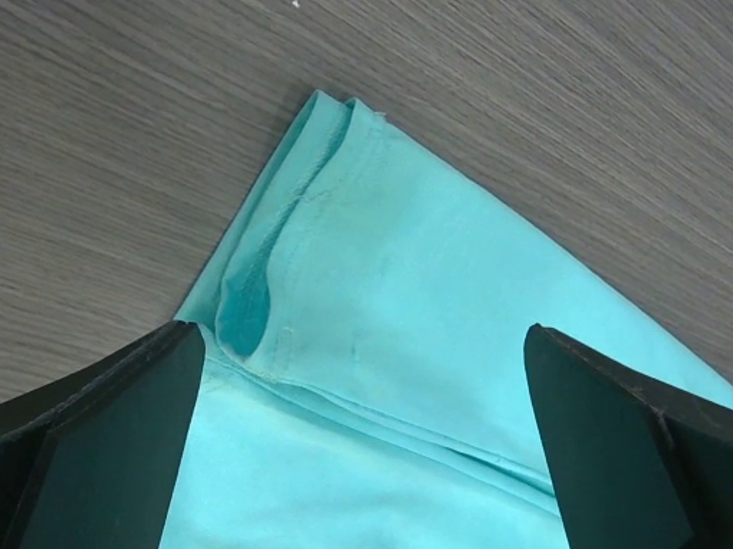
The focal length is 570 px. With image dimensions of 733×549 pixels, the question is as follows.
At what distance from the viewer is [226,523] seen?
0.245m

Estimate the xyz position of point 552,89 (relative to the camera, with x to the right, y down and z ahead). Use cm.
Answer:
(8.6, -8.6, 25.8)

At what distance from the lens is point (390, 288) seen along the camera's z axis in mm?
248

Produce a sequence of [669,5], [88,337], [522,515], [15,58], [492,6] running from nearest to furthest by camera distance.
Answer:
[15,58] < [88,337] < [492,6] < [669,5] < [522,515]

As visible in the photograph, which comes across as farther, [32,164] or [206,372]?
[206,372]

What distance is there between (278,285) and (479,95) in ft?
0.393

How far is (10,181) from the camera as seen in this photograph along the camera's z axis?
19.0cm

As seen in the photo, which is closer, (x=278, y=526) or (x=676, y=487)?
(x=676, y=487)

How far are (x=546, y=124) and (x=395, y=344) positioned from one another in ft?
0.407

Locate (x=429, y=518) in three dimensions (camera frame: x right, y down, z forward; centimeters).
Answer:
(3.2, 12.3, 28.5)

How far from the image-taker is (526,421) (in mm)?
293

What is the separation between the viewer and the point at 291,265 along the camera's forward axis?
23.1 cm

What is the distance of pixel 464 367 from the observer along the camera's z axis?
27.1 centimetres

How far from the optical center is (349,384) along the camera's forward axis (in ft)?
0.825

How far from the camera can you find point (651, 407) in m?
0.086

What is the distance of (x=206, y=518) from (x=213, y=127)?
0.161 meters

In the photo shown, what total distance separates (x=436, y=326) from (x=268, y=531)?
0.118 metres

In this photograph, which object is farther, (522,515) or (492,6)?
(522,515)

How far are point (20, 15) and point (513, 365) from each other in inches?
9.76

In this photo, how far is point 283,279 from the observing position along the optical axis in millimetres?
231

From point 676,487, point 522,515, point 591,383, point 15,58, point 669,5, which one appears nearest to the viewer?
point 676,487

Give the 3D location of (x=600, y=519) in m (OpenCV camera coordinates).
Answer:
(0.042, 0.044, 0.101)

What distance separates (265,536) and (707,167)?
297 mm
